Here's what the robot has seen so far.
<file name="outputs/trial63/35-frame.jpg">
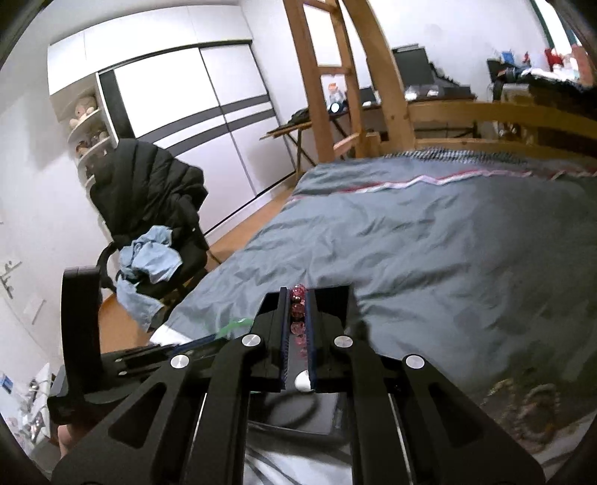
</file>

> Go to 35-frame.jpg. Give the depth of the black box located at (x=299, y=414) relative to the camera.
20.1 centimeters.
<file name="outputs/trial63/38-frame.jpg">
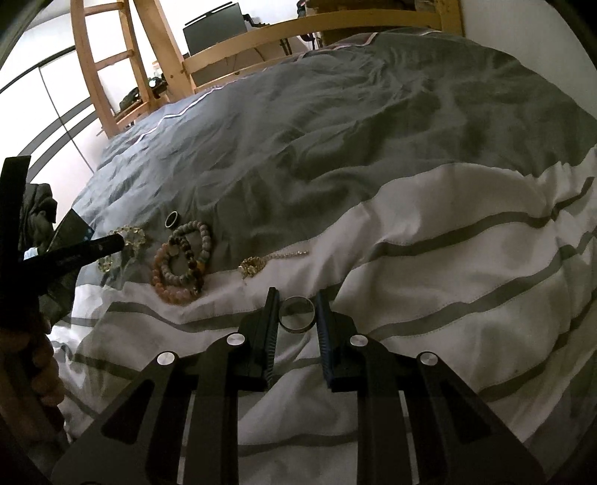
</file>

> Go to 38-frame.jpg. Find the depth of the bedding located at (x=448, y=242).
11.9 centimeters.
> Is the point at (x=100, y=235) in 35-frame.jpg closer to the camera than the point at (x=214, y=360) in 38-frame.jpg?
No.
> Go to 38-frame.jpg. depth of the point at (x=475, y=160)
14.8 centimeters.
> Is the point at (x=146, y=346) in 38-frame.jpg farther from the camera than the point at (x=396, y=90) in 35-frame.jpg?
No.
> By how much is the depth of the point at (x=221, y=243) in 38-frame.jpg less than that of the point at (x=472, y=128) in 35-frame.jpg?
106.6 centimeters.
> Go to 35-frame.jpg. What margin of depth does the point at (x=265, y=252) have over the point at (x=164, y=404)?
43.5 centimeters.
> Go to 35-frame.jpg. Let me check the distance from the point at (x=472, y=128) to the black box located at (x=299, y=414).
201.8 centimeters.
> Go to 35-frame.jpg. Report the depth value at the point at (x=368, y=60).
61.8 centimeters.
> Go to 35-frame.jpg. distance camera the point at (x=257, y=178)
238.6 centimeters.
